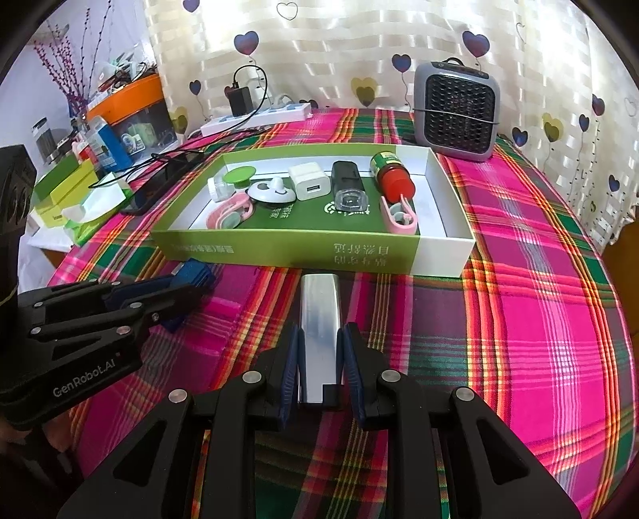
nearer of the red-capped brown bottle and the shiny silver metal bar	The shiny silver metal bar
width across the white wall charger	0.03 metres
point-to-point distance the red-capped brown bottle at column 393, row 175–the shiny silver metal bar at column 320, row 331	0.14 metres
